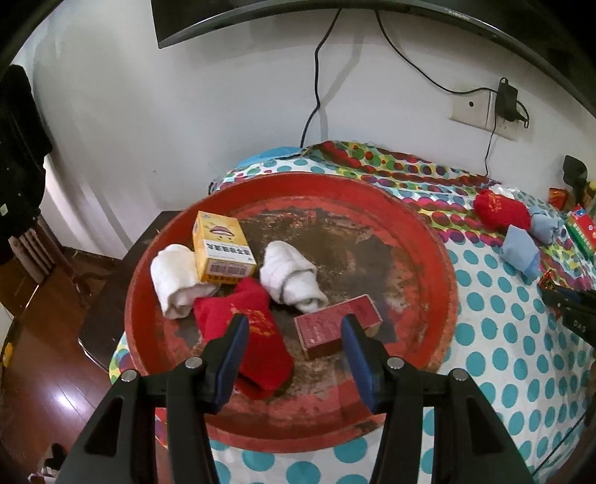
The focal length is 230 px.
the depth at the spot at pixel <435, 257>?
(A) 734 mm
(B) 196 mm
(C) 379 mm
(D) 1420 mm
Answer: (B)
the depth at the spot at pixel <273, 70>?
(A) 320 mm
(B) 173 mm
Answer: (A)
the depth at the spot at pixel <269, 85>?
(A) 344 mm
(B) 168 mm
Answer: (A)
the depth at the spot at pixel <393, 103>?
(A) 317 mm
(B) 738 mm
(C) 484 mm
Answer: (A)
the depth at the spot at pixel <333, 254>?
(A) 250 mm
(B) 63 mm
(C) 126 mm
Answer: (A)
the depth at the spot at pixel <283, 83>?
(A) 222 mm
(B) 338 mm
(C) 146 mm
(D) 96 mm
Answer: (B)
